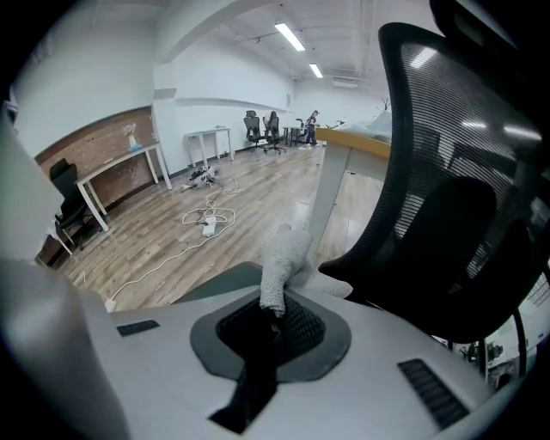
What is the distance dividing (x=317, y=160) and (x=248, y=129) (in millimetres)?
2116

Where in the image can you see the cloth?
(281, 263)

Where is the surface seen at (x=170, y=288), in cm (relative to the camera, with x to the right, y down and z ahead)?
(-67.6, 42.6, 63.3)

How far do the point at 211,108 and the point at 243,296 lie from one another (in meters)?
3.597

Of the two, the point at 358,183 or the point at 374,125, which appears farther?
the point at 358,183

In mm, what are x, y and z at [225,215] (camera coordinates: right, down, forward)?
(-500, -62, 1214)

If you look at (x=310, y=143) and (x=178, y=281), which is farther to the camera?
(x=310, y=143)

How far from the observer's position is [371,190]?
5.962 feet

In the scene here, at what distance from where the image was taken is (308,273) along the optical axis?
0.379ft

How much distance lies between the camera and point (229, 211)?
125.5cm

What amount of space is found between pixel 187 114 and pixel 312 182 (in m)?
2.744

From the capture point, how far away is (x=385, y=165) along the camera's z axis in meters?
0.177

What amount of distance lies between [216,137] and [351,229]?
3376 millimetres

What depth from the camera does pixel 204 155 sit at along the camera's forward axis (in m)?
2.139

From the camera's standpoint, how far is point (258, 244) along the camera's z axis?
0.954 m

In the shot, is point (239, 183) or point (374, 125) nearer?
point (374, 125)

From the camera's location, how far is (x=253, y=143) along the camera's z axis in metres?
3.792

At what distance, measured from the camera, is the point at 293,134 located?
436.4cm
